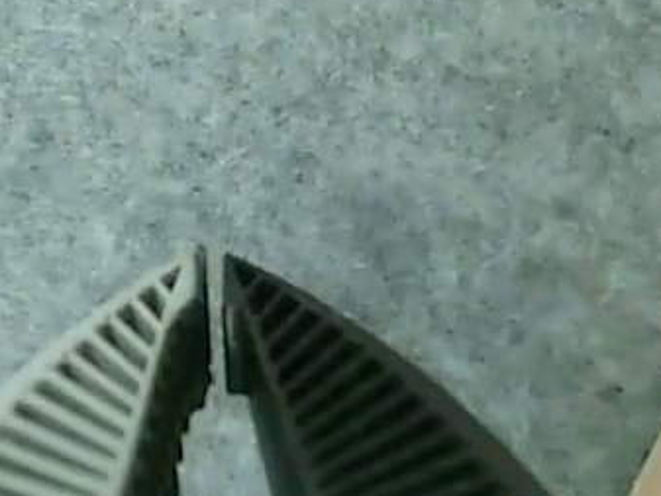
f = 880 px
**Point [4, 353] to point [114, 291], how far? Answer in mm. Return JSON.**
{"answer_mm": 25}

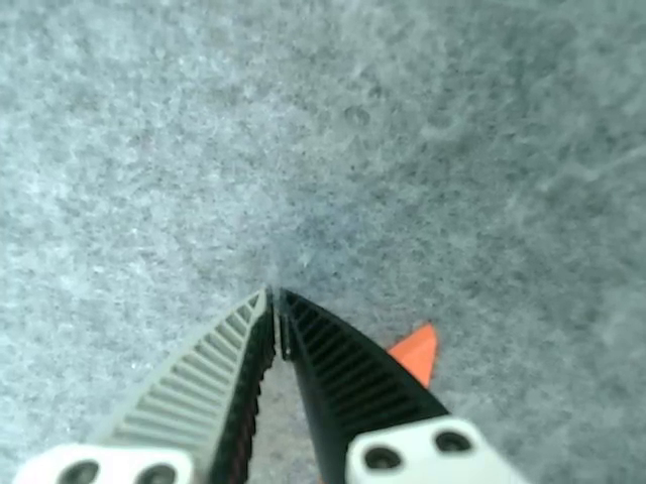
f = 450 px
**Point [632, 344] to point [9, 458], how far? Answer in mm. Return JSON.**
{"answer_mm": 193}

